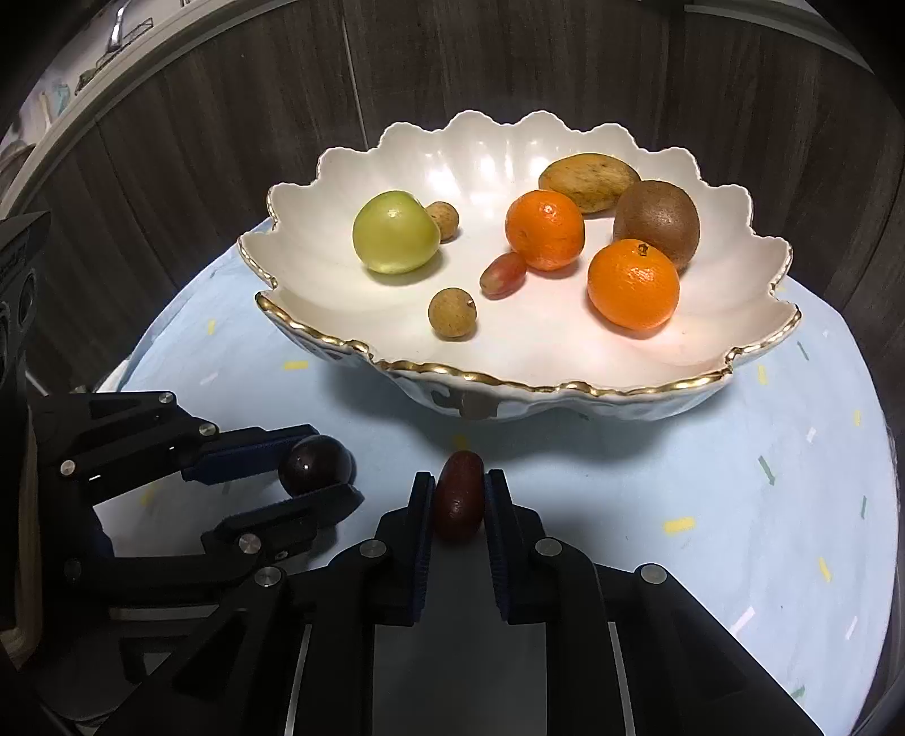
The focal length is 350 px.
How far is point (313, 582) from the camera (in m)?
0.07
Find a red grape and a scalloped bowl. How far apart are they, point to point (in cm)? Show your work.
Red grape: pixel (460, 501), depth ≈ 11.0 cm
Scalloped bowl: pixel (532, 391), depth ≈ 7.8 cm
Offset across the image ≈ 4.0 cm
Depth offset = 11.0 - 7.8 = 3.2 cm
Distance = √(offset across the image² + depth offset²) = √(4.0² + 3.2²) = 5.1 cm
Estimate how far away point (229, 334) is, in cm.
18.7
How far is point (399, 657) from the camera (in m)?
0.09
